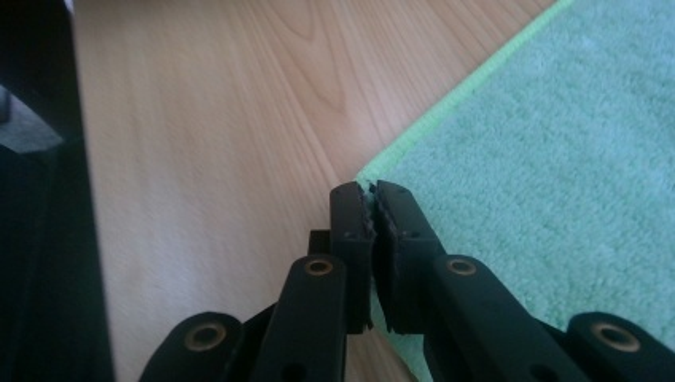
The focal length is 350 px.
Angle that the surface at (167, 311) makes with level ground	0°
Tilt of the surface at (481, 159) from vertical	86°
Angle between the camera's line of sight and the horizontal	69°
